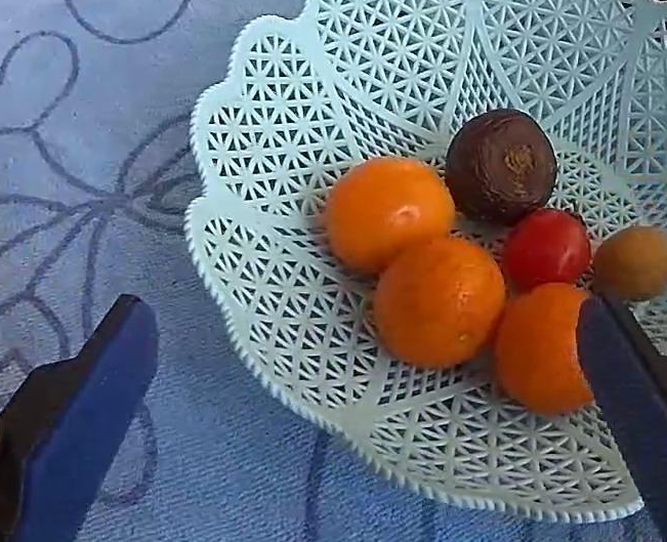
### Who's farther from the camera here, the point at (19, 71) or the point at (67, 390)?
point at (19, 71)

### Who's farther from the camera here, the point at (413, 422) or the point at (536, 195)?
point at (536, 195)

### Depth estimate for the point at (47, 216), please. (in m) Digits only.
0.212

### What's the distance to the point at (659, 85) from the camera position (m)? Digits only.
0.220

### What's the distance to the point at (659, 169) from the camera position (m)? Digits only.
0.222

### Using depth, how far is the point at (536, 195) from the point at (659, 169) (m)? Digits only.
0.064

